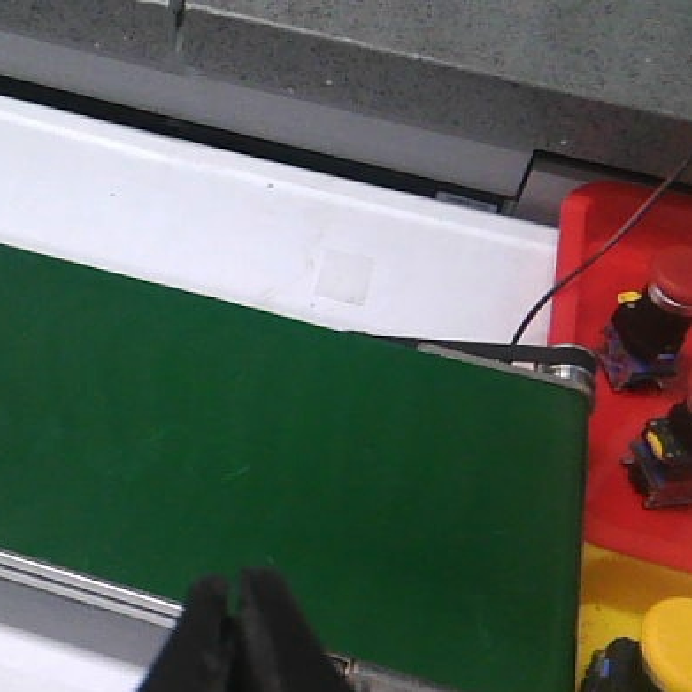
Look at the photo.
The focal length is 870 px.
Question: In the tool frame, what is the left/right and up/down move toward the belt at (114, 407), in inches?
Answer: The sideways and vertical offset from the gripper's axis to the belt at (114, 407) is 2.1 in left and 2.2 in down.

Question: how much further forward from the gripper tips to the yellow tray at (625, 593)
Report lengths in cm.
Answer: Looking down the gripper's axis, the fingertips are behind the yellow tray at (625, 593) by 23.7 cm.

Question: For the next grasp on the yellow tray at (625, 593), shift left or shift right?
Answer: Measured against the claw, the yellow tray at (625, 593) lies right.

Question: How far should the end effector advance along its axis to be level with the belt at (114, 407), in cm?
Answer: The forward offset of the belt at (114, 407) from the gripper's fingertips along the approach axis is 23.8 cm.

